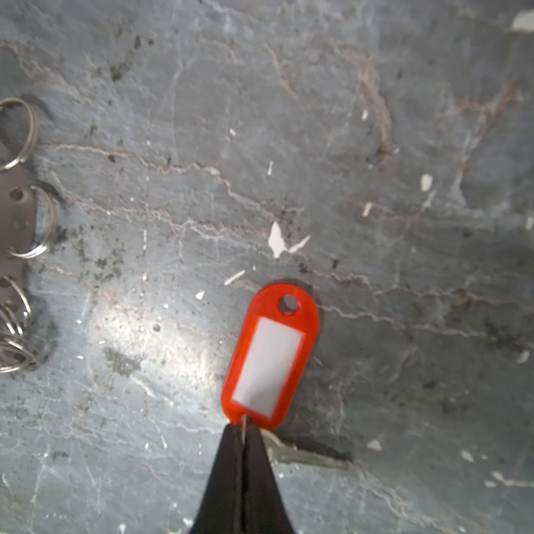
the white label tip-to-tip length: 0.029 m
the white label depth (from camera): 0.093 m
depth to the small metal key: 0.100 m
